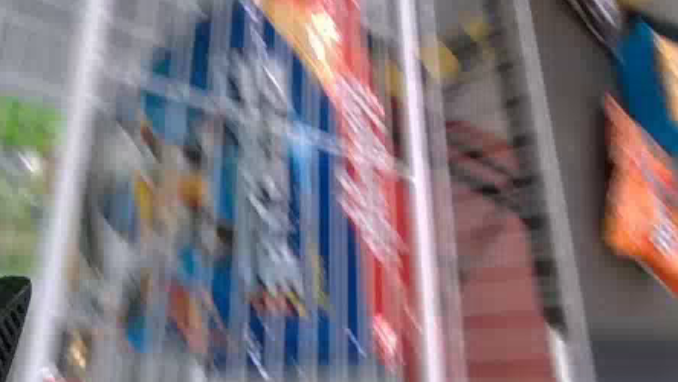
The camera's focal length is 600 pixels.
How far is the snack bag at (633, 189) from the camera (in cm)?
104.5
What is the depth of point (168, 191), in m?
0.445
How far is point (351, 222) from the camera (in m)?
0.412
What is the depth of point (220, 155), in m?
0.434
